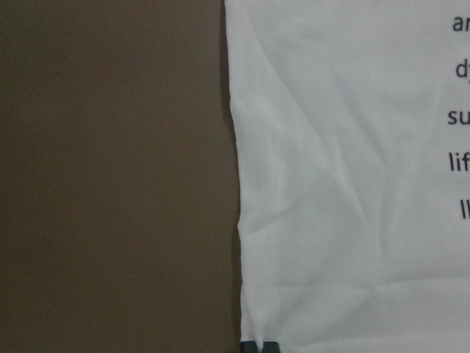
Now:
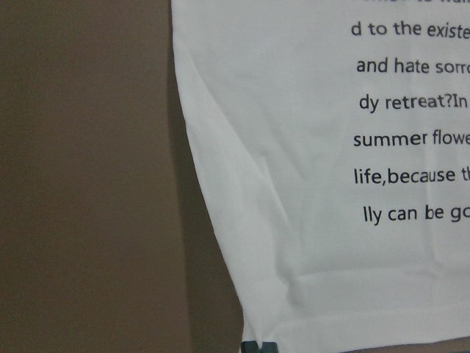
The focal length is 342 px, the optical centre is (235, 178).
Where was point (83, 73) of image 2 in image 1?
[118, 35]
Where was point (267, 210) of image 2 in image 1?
[340, 203]
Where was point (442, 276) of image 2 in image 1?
out of view
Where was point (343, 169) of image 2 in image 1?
[435, 153]
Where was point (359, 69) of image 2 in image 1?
[455, 28]
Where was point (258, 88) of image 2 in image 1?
[328, 51]
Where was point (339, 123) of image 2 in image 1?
[430, 95]
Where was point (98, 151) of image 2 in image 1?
[135, 129]
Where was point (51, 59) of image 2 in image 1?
[82, 18]
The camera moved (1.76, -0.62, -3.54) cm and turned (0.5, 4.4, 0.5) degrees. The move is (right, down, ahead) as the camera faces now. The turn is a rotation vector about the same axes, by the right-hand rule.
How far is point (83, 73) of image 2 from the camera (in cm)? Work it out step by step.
Match in image 1: (118, 35)
Lens distortion: small
Without the rotation = (118, 35) rotated by (-0.5, -4.4, -0.5) degrees = (87, 35)
Parallax in y = 35 - 73 = -38 px
Pixels from centre = 35 - 178 = -143 px
Depth = (focal length * move down - pixels from centre * move ahead) / parallax = (342 * (-0.62) - (-143) * (-3.54)) / (-38) = (-212.04 - 506.22) / (-38) = -718.26 / (-38) = 18.9 cm
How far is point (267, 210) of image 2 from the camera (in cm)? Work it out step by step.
Match in image 1: (340, 203)
Lens distortion: small
Without the rotation = (340, 203) rotated by (-0.5, -4.4, -0.5) degrees = (312, 205)
Parallax in x = 312 - 267 = 45 px
Pixels from centre = 312 - 235 = 77 px
Depth = (focal length * move right - pixels from centre * move ahead) / parallax = (342 * 1.76 - 77 * (-3.54)) / 45 = (601.92 - (-272.58)) / 45 = 874.5 / 45 = 19.4 cm
